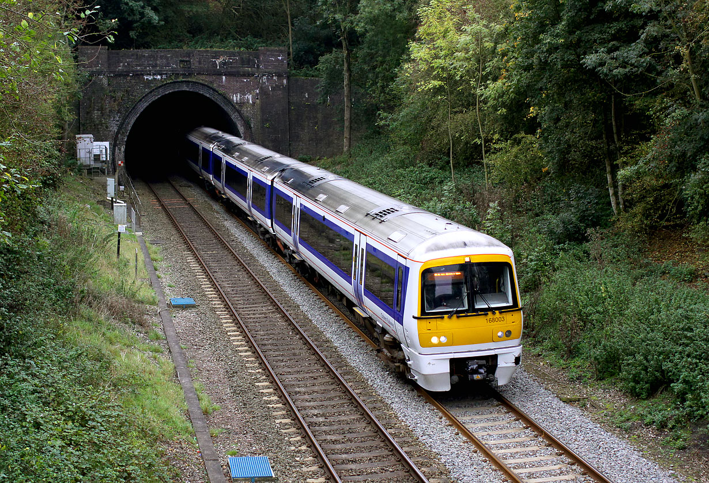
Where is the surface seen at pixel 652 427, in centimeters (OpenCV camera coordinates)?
(413, 258, 895)

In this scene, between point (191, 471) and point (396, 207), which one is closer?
point (191, 471)

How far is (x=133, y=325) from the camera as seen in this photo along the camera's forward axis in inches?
504

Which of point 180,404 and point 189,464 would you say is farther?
point 180,404

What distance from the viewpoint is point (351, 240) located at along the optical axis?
12.6m

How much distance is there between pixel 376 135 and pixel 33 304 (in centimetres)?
2520

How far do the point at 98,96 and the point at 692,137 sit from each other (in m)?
27.0

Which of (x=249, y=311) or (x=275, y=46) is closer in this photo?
(x=249, y=311)

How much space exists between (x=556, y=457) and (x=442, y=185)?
15001 mm

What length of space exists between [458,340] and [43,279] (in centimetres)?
741

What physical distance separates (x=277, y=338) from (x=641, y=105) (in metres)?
8.97

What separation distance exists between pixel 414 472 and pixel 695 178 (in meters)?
7.17

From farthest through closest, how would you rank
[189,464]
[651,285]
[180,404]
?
[651,285] → [180,404] → [189,464]

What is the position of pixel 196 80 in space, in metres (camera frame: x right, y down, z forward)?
(-7.84, -7.98, 32.00)

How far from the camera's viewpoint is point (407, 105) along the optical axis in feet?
85.8

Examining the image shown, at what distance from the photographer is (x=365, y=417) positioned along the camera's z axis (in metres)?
9.83

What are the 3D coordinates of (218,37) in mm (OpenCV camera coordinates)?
(-8946, -13466, 42562)

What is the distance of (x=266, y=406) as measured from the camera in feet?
33.6

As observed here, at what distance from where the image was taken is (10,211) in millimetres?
11039

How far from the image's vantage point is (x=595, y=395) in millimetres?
10172

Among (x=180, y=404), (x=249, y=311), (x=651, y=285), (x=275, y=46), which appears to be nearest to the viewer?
(x=180, y=404)

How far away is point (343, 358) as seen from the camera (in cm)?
1223

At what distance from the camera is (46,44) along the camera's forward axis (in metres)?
7.90
